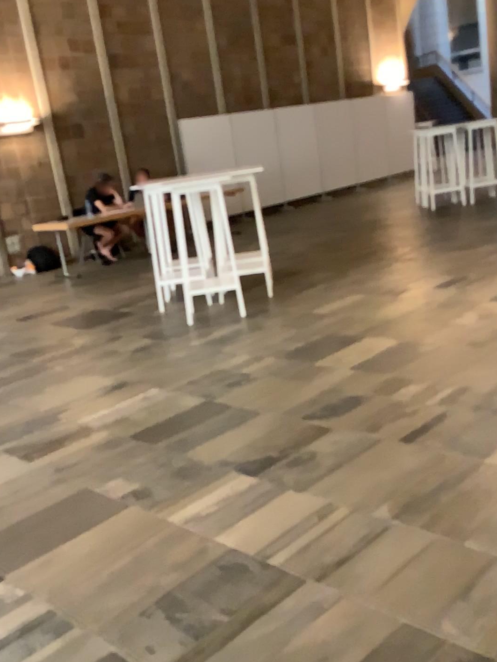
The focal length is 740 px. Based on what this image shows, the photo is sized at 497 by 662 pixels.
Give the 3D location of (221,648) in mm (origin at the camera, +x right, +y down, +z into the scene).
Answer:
(-80, 941, 2193)

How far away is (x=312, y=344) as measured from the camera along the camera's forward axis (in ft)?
16.4

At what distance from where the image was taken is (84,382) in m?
4.89

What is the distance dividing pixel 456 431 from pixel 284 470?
2.71 ft

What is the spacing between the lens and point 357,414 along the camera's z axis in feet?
12.4

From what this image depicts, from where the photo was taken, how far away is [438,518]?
2.72 meters

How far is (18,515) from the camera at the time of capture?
3.22 m

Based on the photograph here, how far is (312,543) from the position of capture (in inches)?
105

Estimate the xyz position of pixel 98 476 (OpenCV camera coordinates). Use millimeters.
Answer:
(-707, 690, 3498)

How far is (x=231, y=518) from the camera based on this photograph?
293 centimetres

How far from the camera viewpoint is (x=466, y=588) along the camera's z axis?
2.30m

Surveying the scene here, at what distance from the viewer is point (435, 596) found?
2290mm

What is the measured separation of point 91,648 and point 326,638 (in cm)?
73

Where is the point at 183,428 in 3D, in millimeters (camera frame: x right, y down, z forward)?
(-349, 516, 3936)
